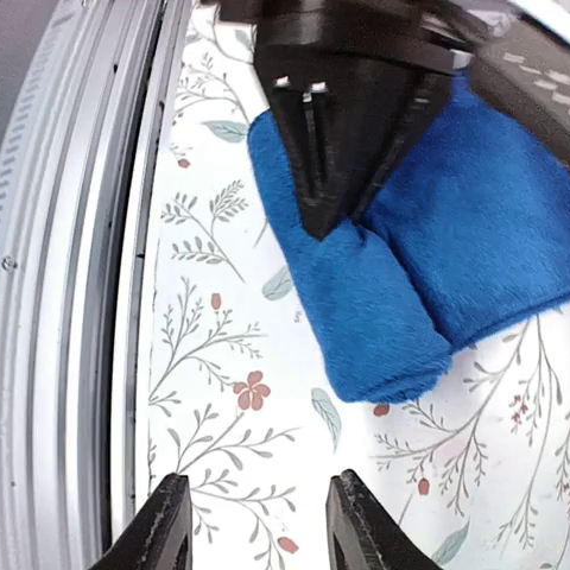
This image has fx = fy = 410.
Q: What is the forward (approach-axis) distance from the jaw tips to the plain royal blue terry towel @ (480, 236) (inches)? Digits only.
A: 3.6
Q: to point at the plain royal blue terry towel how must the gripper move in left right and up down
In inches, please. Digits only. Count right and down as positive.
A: [+3.9, -1.5]
